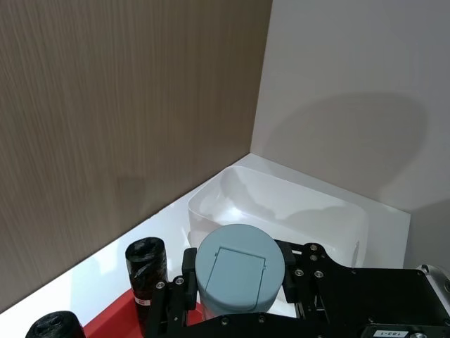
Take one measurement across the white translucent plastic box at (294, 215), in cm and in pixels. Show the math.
Physical size ≈ 32.7 cm
Edge pixels: (188, 202), (368, 225)
Size in the image = √((368 - 188)² + (225 - 202)²) = 181 px
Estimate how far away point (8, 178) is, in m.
0.36
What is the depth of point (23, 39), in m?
0.32
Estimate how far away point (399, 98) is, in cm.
64.7
